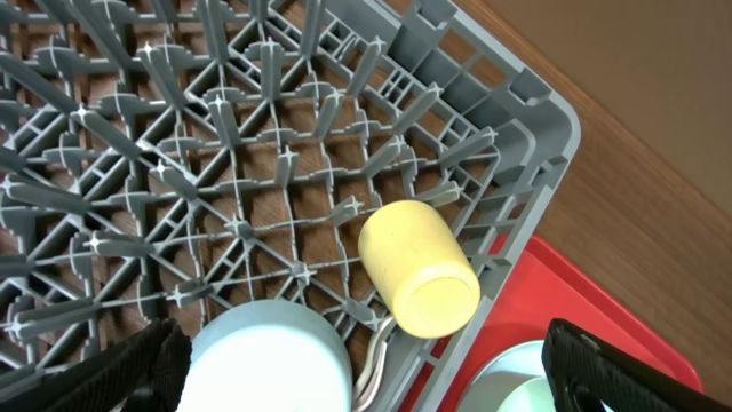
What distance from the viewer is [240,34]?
321 mm

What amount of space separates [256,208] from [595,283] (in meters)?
0.337

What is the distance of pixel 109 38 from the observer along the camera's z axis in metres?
0.270

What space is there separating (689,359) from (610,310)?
123 mm

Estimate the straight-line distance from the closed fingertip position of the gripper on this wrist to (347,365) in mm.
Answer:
158

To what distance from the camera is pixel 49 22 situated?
29.4cm

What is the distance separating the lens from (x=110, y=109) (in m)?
0.278

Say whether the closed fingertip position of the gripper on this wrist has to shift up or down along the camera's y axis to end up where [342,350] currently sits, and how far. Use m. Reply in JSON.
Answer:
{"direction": "down", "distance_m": 0.063}

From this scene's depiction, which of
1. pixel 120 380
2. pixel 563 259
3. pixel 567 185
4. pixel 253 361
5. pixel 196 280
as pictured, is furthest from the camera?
pixel 567 185

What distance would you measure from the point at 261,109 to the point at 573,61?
360mm

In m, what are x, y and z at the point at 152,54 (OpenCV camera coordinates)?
(-0.143, -0.101, 0.244)

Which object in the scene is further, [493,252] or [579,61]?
[579,61]

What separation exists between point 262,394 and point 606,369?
0.620 feet

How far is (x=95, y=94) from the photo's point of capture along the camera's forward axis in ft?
0.973

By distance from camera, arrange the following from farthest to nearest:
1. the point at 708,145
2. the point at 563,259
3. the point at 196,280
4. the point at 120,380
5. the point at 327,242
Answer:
the point at 708,145
the point at 563,259
the point at 327,242
the point at 196,280
the point at 120,380

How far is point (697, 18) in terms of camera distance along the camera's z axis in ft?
1.624

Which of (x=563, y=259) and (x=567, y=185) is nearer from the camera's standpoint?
(x=563, y=259)

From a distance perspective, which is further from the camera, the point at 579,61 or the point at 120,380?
the point at 579,61

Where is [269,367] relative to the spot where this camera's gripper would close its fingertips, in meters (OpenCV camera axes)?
(-0.055, 0.058, 0.116)

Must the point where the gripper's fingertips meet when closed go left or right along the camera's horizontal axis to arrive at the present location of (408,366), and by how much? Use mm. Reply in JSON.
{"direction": "right", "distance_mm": 31}

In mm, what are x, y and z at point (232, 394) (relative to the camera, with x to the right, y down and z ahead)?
(-75, 104, 205)

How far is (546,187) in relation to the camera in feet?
0.891

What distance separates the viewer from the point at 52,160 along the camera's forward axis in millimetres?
274

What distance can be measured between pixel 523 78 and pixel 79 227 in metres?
0.355

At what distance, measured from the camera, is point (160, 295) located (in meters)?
0.274

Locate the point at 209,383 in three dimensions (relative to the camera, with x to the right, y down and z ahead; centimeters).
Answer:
(-8.7, 9.8, 20.4)

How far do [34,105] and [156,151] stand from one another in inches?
3.98
